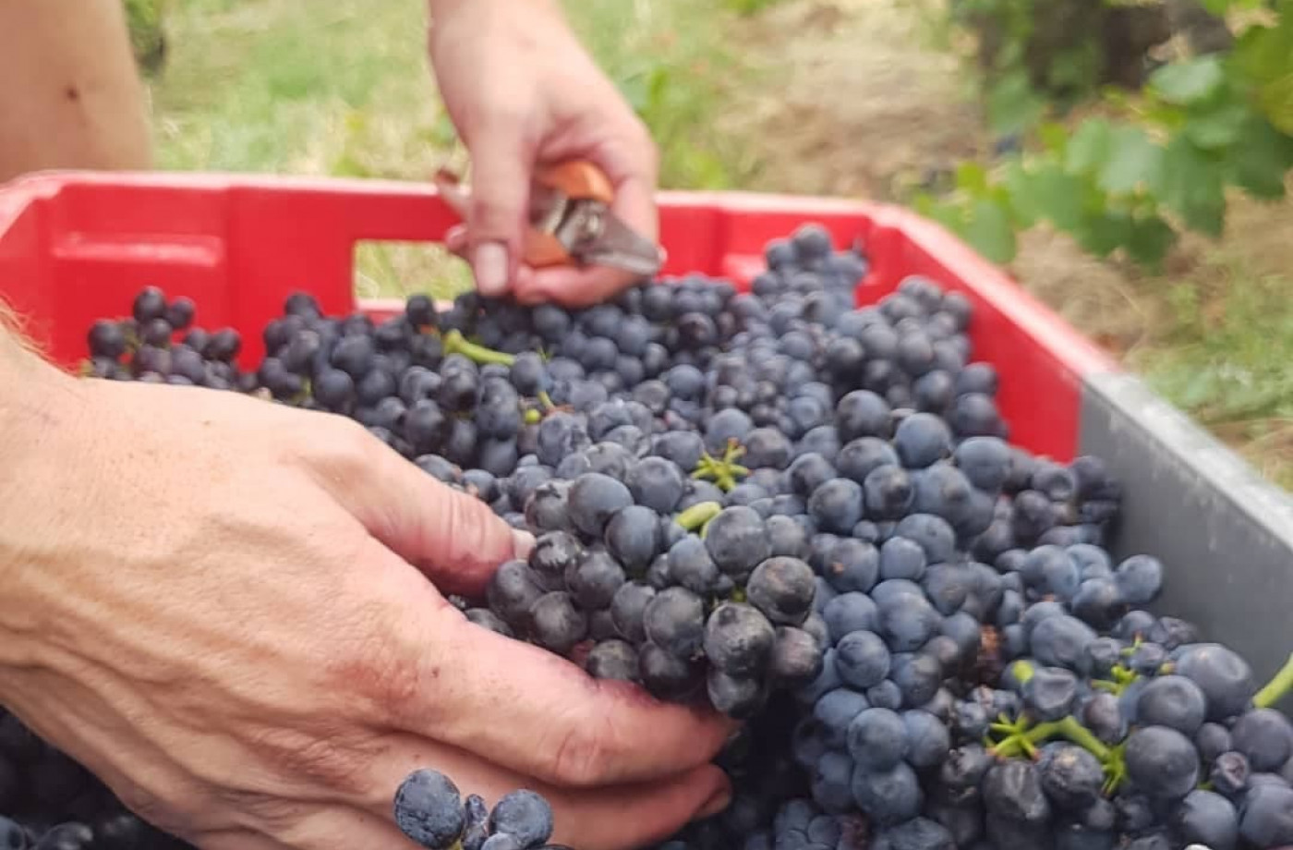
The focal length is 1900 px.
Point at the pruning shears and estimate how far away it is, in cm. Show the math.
Location: (571, 222)
Edge pixels: (439, 172), (663, 255)
Apparent span = √((663 - 439)² + (255 - 172)²) = 239 px
Real span ≈ 13.0 cm
Distance from the camera = focal length × real span / apparent span = 1900 × 13.0 / 239 = 103.3 cm
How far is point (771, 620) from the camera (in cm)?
70.5
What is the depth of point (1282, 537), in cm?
77.7
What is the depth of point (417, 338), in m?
0.97
